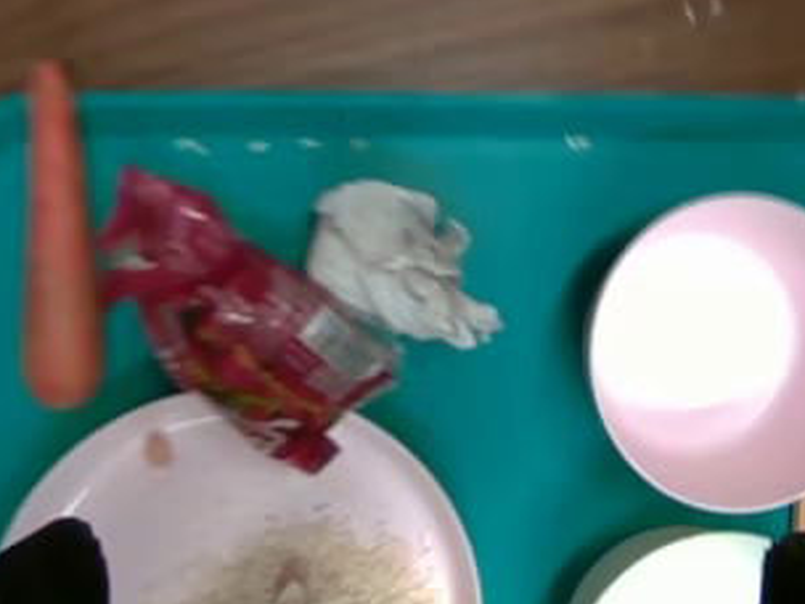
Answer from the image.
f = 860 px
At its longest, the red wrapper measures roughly 11.3 cm.
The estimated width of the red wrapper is 5.9 cm.
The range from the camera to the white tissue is 31.7 cm.
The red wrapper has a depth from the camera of 32.6 cm.
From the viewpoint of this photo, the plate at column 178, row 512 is 33.9 cm away.
